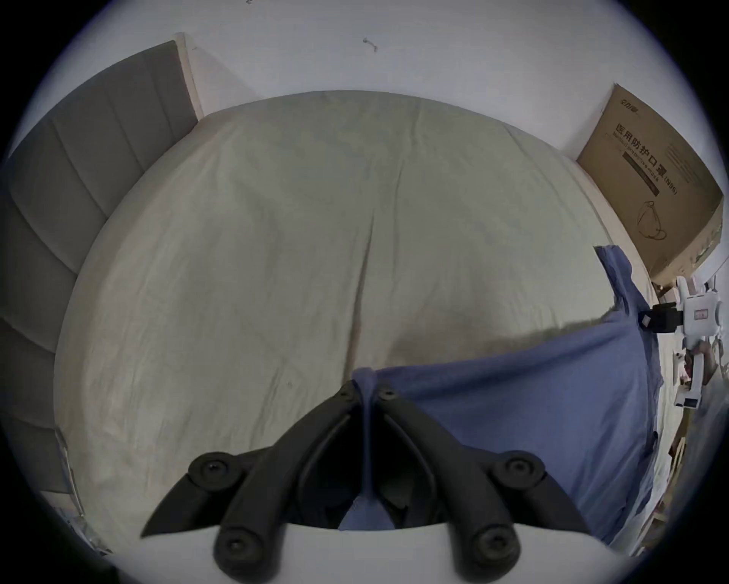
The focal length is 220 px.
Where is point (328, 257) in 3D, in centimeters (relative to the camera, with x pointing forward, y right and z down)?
(17.2, -2.9, -2.9)

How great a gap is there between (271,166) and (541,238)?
359 mm

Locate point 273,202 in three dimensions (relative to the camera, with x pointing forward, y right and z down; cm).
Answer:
(20.1, -9.5, -9.4)

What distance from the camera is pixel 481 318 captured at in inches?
6.10

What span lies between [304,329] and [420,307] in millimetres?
85

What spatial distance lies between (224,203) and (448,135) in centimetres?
38.9

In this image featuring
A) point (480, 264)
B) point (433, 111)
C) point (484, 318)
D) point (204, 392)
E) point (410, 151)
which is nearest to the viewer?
point (204, 392)

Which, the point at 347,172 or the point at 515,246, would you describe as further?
the point at 347,172

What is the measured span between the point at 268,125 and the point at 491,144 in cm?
45.3

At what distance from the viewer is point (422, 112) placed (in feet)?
1.235

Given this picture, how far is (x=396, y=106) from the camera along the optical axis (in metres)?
0.384

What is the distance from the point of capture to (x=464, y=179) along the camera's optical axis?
0.242 meters

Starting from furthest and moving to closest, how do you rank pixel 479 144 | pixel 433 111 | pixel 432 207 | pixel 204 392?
pixel 433 111 > pixel 479 144 > pixel 432 207 > pixel 204 392

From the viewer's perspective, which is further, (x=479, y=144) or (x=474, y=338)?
(x=479, y=144)

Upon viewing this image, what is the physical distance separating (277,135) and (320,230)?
10.13 inches

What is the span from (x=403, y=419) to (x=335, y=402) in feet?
0.102

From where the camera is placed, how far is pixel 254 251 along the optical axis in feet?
0.564

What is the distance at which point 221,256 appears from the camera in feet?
0.553

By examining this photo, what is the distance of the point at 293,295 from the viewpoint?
155 millimetres

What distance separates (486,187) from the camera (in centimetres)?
24.0

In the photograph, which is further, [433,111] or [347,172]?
[433,111]

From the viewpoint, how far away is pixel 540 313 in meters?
0.160

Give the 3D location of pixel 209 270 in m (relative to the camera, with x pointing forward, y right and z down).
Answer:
(0.162, -0.140, -0.020)
